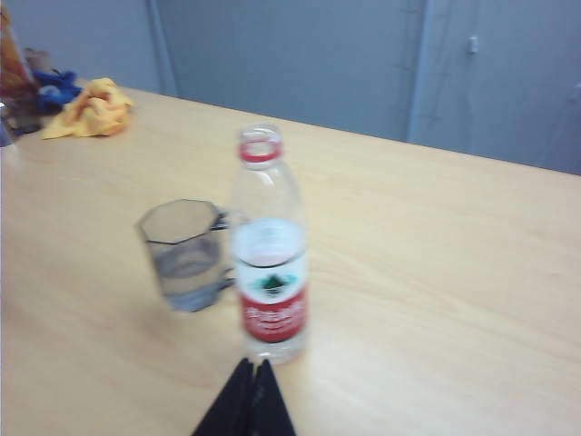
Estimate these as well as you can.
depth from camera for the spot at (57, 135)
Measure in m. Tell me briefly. About 0.867 meters from the camera.
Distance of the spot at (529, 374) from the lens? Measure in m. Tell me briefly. I'd say 0.375 meters.
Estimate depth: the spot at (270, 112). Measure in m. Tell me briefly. It's 2.414 meters away.
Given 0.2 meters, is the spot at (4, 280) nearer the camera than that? no
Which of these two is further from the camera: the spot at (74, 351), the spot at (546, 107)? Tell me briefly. The farther one is the spot at (546, 107).
